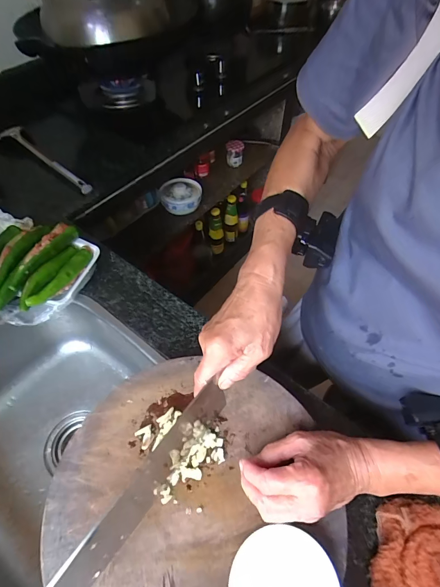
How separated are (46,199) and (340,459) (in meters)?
0.693

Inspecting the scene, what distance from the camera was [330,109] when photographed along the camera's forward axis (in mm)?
297

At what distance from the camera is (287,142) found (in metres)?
0.374

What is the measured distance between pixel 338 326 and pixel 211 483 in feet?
0.762

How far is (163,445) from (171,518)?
70mm

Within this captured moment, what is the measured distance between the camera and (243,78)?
102.8 cm

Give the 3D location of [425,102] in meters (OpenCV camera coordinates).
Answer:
(0.143, -0.133, 0.221)

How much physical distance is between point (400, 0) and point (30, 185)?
2.683ft

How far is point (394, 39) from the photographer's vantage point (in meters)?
0.232

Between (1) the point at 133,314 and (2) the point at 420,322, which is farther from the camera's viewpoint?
(1) the point at 133,314

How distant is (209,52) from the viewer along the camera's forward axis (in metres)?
1.062

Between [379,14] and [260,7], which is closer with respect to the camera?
[379,14]

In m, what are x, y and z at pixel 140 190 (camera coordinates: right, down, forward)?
(-0.205, -0.265, 0.818)

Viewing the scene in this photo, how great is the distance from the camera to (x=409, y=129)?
9.19 inches

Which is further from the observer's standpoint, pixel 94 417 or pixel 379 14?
pixel 94 417

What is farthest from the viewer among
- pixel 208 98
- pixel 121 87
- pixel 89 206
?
pixel 208 98

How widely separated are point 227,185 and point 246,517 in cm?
115.3

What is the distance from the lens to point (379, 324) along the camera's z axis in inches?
13.73

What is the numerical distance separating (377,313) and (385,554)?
0.245 metres

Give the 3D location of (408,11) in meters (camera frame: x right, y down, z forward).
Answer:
(0.126, -0.189, 0.213)

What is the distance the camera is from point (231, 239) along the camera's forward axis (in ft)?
5.155

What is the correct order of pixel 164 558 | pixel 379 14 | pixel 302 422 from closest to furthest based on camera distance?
pixel 379 14, pixel 164 558, pixel 302 422

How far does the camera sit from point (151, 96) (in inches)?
33.40
